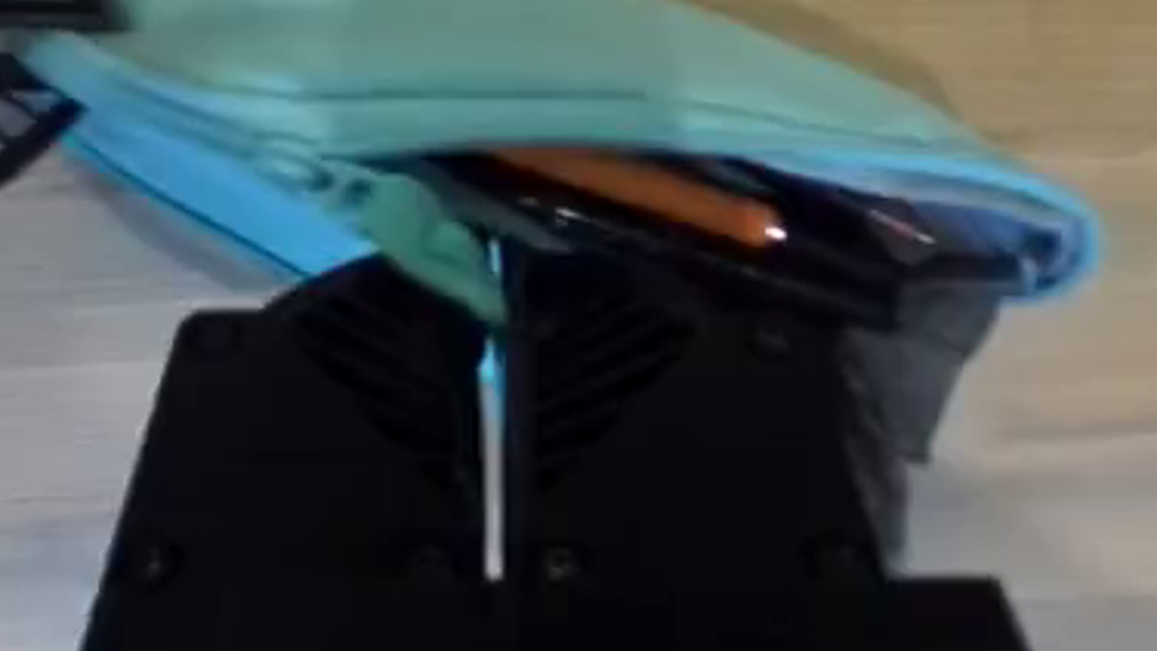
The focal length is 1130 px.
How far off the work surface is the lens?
The camera is at 27.8 centimetres.
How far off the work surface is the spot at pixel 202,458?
It's 17.3 centimetres up.
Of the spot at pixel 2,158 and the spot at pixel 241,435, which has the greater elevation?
The spot at pixel 241,435 is higher.
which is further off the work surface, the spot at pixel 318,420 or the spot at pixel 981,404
It's the spot at pixel 318,420.
